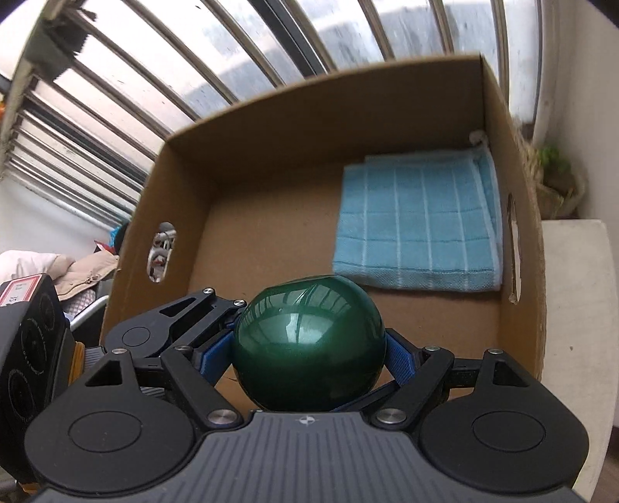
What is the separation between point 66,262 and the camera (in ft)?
1.92

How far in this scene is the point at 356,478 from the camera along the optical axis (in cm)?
4.0

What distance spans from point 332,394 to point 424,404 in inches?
1.89

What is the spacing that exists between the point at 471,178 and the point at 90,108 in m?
0.89

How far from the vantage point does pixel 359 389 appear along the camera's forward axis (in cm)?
10.8

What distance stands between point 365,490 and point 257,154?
345 millimetres

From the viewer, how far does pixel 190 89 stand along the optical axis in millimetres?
547

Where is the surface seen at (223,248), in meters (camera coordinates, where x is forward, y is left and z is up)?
(0.359, 0.106, 0.021)

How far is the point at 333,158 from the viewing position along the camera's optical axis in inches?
12.25

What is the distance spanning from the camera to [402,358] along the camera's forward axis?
4.09 inches

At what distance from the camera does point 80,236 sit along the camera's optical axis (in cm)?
122.6

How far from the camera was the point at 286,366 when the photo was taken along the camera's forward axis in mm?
101

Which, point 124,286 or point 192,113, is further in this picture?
point 192,113

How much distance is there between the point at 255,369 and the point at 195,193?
13.22 inches

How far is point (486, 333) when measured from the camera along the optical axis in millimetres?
193

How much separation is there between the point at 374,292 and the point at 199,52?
0.58 metres

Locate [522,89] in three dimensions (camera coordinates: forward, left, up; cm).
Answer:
(43.6, -50.9, 41.4)

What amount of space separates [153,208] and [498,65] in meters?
0.67

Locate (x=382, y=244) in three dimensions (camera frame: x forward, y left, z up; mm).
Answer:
(252, -68, 18)

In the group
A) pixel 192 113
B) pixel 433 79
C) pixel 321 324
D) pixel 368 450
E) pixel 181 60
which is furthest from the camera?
pixel 192 113

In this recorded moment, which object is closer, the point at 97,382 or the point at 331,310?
the point at 97,382

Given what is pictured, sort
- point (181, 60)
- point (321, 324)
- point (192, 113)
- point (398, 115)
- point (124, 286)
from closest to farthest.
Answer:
1. point (321, 324)
2. point (398, 115)
3. point (124, 286)
4. point (181, 60)
5. point (192, 113)

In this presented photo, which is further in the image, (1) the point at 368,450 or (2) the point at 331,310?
(2) the point at 331,310
